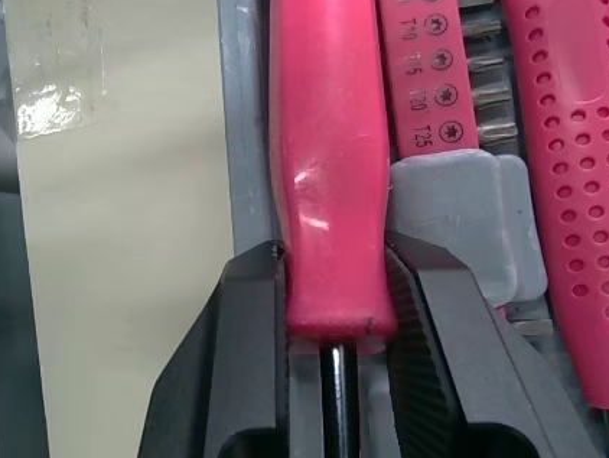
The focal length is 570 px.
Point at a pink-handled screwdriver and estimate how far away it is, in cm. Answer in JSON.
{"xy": [332, 146], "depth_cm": 9.3}
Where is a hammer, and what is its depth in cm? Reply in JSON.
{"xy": [567, 117], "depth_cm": 10.9}
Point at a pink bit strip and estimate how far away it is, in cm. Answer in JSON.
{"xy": [437, 45], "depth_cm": 11.8}
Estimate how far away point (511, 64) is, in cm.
12.1
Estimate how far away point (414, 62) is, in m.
0.118
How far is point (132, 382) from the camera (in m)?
0.137
